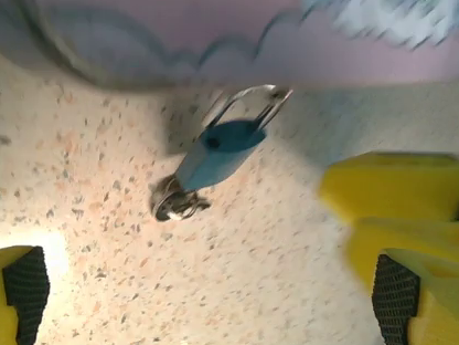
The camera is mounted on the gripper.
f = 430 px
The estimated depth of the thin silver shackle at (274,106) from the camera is 18.9 cm.
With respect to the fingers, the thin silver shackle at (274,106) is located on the right.
